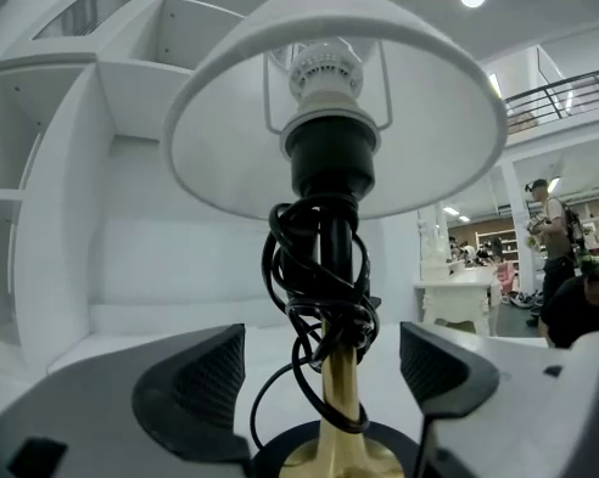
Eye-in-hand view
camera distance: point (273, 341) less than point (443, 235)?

yes

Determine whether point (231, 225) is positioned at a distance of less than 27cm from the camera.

no

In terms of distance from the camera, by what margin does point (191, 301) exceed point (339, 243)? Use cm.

32.9cm

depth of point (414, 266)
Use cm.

106.6cm

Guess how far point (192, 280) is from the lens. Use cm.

43.5cm

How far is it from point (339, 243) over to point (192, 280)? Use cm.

45.9cm

